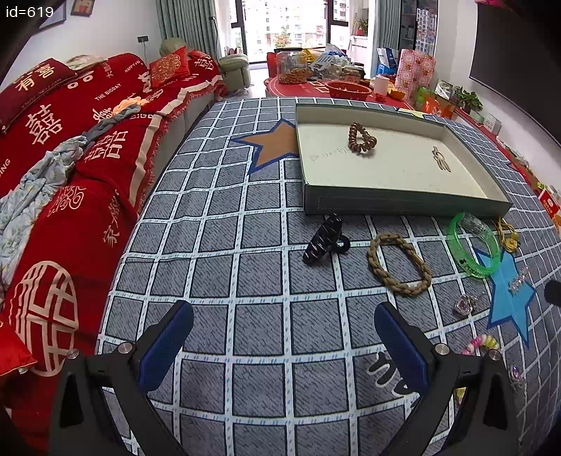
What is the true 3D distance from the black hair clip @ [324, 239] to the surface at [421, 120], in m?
0.325 m.
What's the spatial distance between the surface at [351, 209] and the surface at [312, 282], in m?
0.076 m.
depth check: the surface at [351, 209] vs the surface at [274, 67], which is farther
The surface at [274, 67].
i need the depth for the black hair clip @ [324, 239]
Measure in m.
0.156 m.
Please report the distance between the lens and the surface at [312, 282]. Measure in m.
0.155 m.
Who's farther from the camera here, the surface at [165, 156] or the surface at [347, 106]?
The surface at [165, 156].
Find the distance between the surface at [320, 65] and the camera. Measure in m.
0.931 m.
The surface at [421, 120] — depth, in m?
0.281 m.
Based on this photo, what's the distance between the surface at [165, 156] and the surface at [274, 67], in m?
1.049 m.
